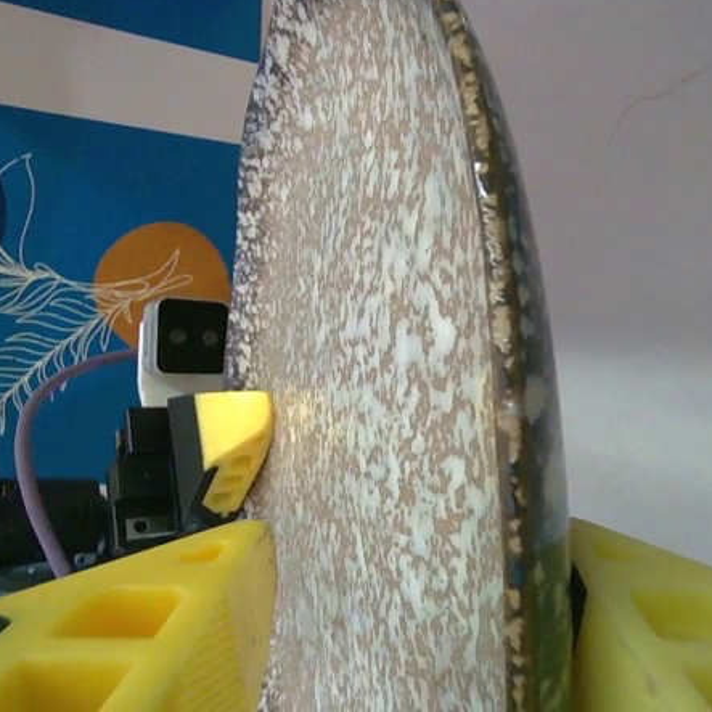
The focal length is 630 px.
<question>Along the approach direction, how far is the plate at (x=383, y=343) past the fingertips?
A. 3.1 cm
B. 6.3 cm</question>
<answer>B</answer>
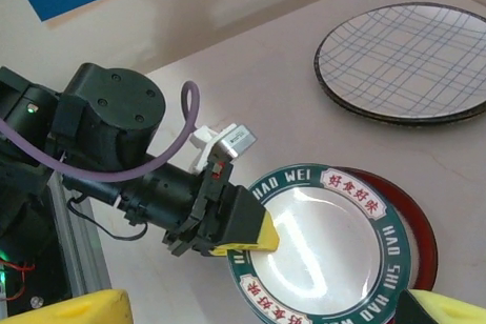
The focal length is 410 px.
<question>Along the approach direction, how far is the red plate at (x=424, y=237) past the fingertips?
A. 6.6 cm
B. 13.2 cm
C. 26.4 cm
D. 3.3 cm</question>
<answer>C</answer>
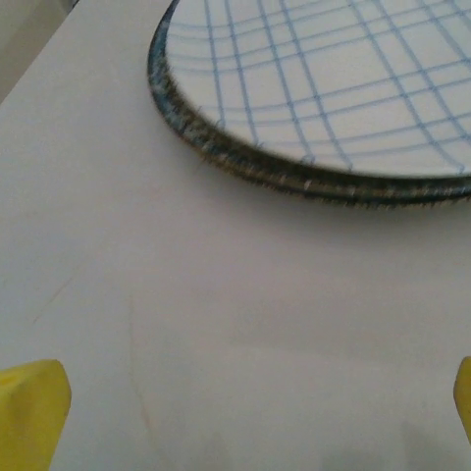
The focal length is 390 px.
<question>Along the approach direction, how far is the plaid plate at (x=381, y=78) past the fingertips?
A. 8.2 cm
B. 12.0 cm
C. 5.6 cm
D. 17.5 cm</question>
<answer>B</answer>
